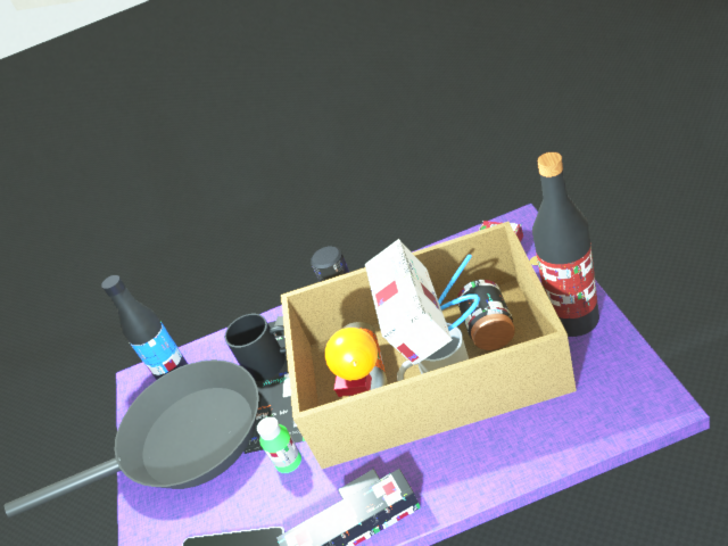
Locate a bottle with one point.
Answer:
[143, 330]

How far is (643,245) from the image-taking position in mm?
2175

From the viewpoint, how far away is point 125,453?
1.19 m

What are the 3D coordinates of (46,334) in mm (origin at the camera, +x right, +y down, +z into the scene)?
(-1112, 217, 2673)

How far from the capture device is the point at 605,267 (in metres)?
2.15

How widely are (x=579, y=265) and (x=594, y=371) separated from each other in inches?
6.22

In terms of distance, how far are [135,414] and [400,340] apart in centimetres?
48.9

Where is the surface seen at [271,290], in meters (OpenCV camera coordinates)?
(-0.303, 0.058, 2.500)

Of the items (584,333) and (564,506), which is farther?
(564,506)

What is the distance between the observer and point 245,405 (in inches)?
48.51

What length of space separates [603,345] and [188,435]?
65.8 cm

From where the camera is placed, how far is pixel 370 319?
4.184 feet

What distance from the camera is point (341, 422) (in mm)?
1045

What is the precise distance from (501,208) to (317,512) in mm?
1603

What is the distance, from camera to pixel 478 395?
3.448ft

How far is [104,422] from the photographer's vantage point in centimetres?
226.8

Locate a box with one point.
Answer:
(406, 304)

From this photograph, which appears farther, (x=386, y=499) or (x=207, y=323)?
(x=207, y=323)

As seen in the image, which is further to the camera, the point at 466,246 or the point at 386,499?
the point at 466,246
